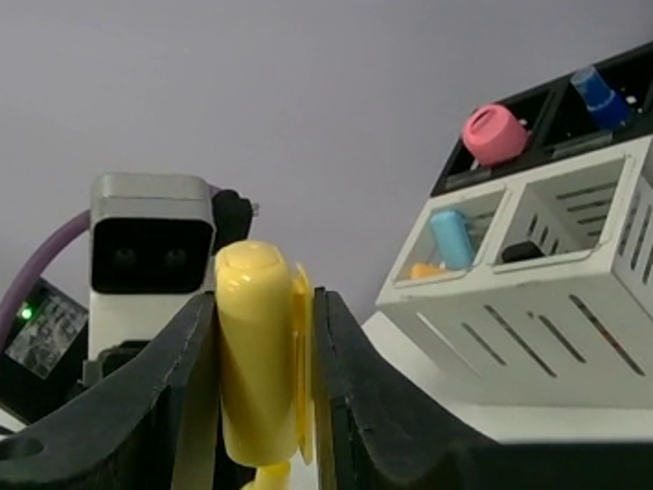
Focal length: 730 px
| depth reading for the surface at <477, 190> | 54 centimeters |
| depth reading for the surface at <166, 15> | 67 centimeters |
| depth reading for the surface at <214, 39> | 68 centimeters |
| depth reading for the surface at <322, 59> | 71 centimeters |
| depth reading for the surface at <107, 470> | 7 centimeters |
